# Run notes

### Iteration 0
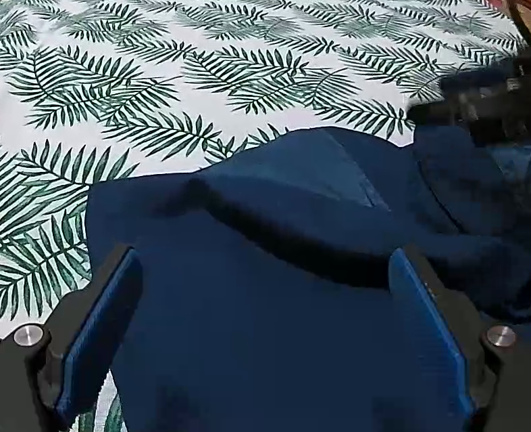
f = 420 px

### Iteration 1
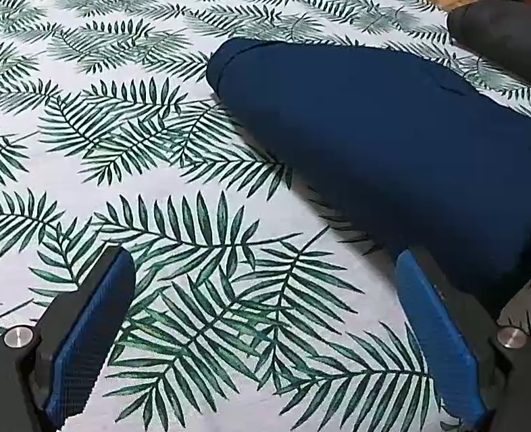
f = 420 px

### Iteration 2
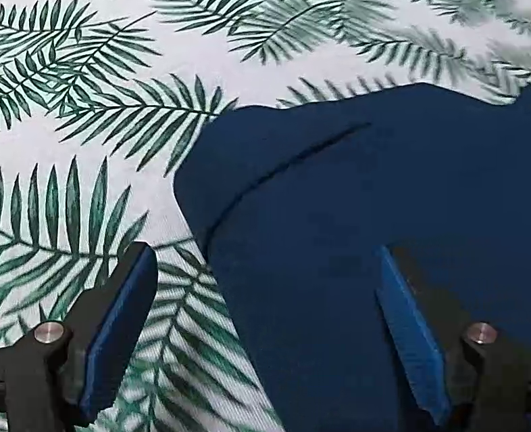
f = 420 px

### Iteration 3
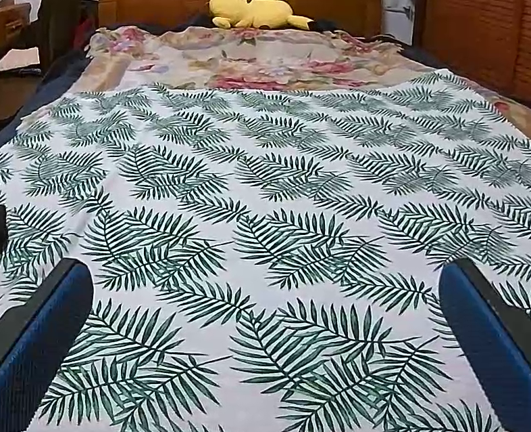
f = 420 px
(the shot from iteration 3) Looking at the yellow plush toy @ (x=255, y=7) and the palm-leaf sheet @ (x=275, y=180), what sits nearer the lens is the palm-leaf sheet.
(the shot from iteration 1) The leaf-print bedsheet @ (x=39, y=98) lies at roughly 37.0 centimeters from the camera.
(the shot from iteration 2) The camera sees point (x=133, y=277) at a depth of 10.1 centimeters.
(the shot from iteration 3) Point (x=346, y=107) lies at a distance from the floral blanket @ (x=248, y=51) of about 67.1 centimeters.
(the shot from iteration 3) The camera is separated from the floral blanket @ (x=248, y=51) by 147.0 centimeters.
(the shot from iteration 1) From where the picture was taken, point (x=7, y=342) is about 7.6 centimeters away.
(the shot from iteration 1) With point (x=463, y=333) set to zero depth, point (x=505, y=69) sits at 40.7 centimeters.
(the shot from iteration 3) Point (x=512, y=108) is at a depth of 86.9 centimeters.
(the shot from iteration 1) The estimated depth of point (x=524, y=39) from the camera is 44.3 centimeters.
